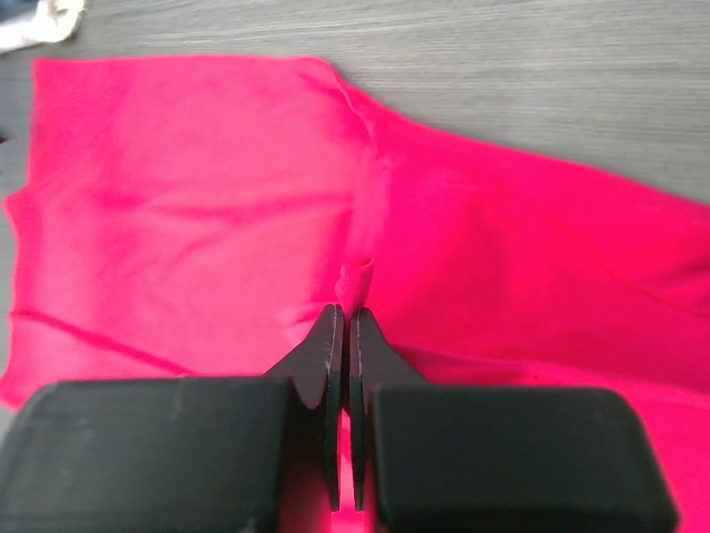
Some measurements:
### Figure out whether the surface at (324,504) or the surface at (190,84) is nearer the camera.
The nearer one is the surface at (324,504).

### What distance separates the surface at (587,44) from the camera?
21.4 cm.

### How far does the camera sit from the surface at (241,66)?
I'd estimate 31.5 cm.

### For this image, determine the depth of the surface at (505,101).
It's about 23.3 cm away.

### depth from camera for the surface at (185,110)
Estimated at 34.1 cm.

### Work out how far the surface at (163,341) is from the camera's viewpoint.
Roughly 35.7 cm.

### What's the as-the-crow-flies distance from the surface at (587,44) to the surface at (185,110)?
Around 28.0 cm, point to point.

